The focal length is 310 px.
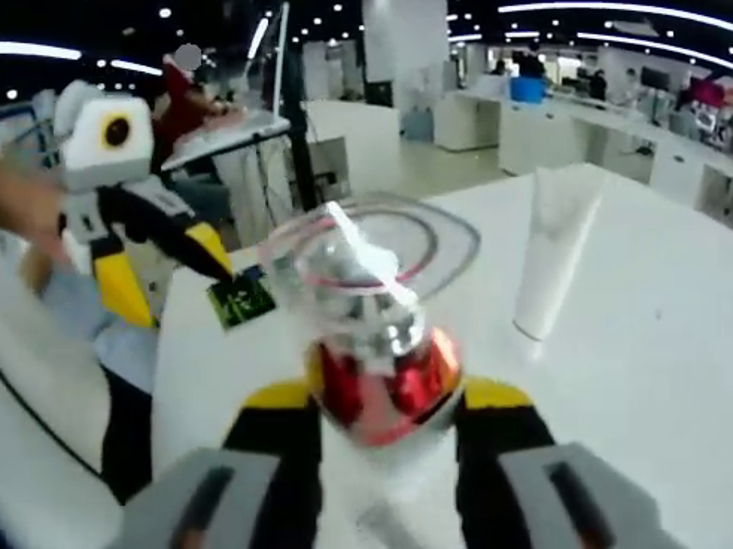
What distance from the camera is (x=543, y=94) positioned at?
7.860ft

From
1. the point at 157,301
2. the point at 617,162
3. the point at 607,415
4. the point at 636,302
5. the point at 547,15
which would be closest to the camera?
the point at 607,415

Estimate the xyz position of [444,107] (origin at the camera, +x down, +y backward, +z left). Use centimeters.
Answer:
(-199.0, -327.0, -92.2)

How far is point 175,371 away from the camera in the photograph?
1.025ft

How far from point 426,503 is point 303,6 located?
5.964 metres

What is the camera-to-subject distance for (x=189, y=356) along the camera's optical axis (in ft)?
1.093

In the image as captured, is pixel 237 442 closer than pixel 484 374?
Yes

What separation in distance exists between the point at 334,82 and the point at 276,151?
398.3cm

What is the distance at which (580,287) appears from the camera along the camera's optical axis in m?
0.354

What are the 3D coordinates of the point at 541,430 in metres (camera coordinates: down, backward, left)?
(0.047, -0.071, -0.049)

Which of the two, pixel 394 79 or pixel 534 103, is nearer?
pixel 534 103

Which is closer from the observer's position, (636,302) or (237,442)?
(237,442)

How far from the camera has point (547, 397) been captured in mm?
244

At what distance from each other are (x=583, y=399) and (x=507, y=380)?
0.083 meters

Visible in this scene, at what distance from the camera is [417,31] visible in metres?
3.476

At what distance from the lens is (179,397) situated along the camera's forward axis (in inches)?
11.13

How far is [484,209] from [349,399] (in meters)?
0.564

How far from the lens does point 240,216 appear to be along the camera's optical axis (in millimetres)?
1855

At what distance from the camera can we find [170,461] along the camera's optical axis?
0.217 m

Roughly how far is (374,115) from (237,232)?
1.184 m

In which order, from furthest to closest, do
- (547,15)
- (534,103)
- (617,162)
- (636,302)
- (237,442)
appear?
(547,15)
(617,162)
(534,103)
(636,302)
(237,442)

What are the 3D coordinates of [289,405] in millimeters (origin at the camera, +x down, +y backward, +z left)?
(43, -93, 25)

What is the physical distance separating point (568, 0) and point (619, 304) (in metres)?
5.770
